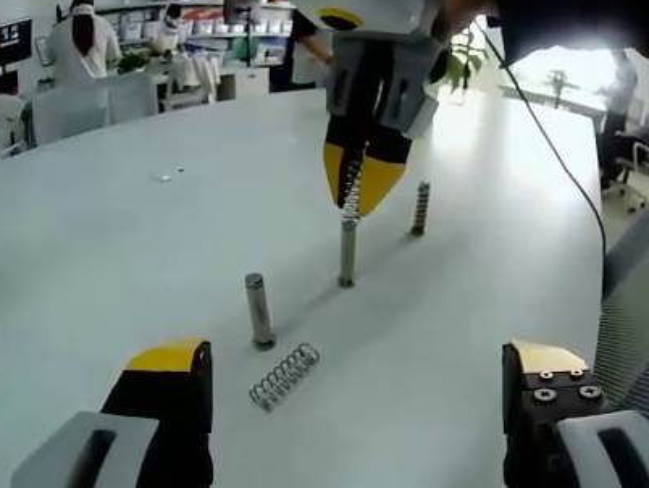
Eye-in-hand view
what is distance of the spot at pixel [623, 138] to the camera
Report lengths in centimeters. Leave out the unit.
202.5
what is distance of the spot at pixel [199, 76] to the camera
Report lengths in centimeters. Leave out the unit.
210.1
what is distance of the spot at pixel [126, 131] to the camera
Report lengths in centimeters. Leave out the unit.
78.7
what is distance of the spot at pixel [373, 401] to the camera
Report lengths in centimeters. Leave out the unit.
19.7
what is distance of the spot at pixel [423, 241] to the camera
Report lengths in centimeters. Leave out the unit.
35.7
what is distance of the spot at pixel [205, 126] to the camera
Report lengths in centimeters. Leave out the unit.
79.9
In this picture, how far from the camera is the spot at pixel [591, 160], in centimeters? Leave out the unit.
65.0
